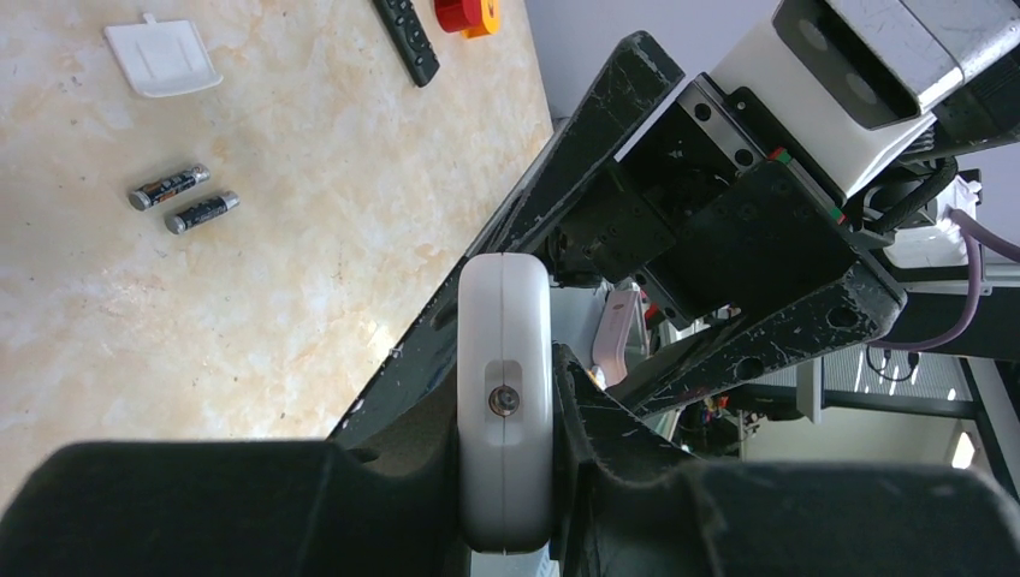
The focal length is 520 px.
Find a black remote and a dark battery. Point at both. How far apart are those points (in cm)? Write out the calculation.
Black remote: at (398, 24), depth ≈ 43.6 cm
Dark battery: at (164, 189), depth ≈ 27.0 cm
Offset in the image plane ≈ 19.1 cm
Depth offset = 43.6 - 27.0 = 16.6 cm
Straight-line distance = √(offset in the image plane² + depth offset²) = √(19.1² + 16.6²) = 25.3 cm
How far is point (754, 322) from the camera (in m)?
0.17
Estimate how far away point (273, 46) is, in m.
0.34
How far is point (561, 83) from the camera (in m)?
0.80
